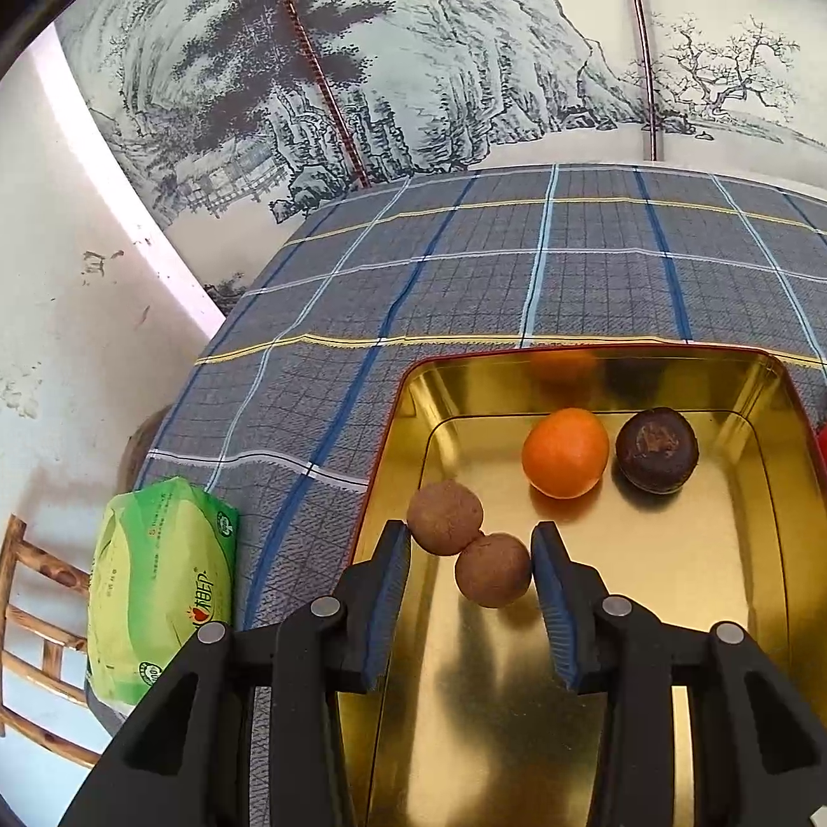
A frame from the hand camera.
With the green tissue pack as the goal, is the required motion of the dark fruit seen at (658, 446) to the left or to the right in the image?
left
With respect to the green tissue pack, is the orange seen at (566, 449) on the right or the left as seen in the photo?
right
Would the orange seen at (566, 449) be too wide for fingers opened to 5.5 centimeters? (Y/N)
N
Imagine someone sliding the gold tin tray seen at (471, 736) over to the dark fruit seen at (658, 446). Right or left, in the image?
right
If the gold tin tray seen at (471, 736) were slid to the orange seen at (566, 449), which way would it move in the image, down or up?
up
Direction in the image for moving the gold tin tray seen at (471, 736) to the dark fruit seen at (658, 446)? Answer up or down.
up
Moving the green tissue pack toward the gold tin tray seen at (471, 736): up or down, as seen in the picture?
down
